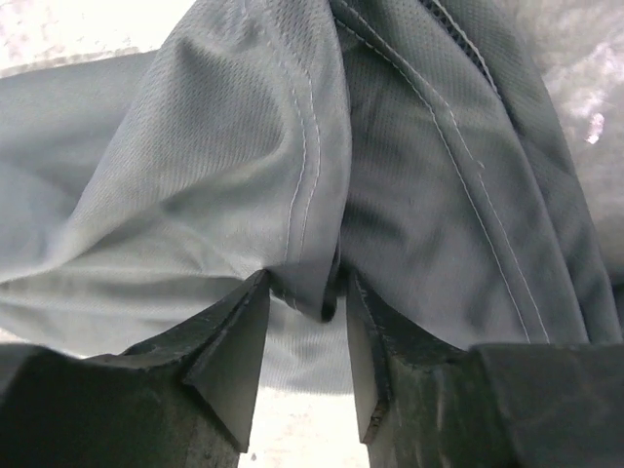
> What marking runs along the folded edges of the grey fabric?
Parallel lines of light stitching
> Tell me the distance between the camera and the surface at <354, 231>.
approximately 142mm
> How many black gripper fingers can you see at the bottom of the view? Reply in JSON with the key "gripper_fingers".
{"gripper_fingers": 2}
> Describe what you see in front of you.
A piece of grey fabric with stitched seams lies loosely folded on a pale surface. Two black gripper fingers reach in from the bottom, with a fold of the fabric at their tips.
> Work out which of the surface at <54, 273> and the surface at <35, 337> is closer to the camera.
the surface at <54, 273>
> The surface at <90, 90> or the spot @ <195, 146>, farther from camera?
the surface at <90, 90>
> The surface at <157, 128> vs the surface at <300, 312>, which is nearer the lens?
the surface at <157, 128>
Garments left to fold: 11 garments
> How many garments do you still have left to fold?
I have 11 garments left to fold.
